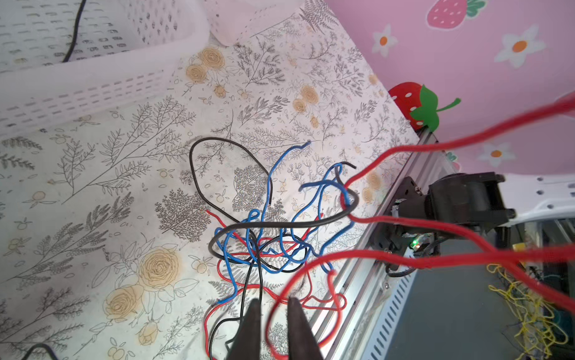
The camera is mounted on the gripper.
[request] Find the distance between the surface at (239,41) and the camera.
[reply] about 354 millimeters
[request] How far away does the surface at (304,345) sit from the point where this was shot?
[reply] about 63 millimeters
[request] Seen from the camera, which is farther off, the surface at (452,288) or the surface at (455,210)?
[reply] the surface at (452,288)
[request] Using depth, how far is the surface at (201,100) from the surface at (239,41)?
[reply] about 131 millimeters
[request] Which of the surface at (451,48) and the surface at (201,100) is at the front, depth-wise?
[reply] the surface at (201,100)
[request] Give me the range from the camera to the surface at (502,343).
[reply] about 467 millimeters
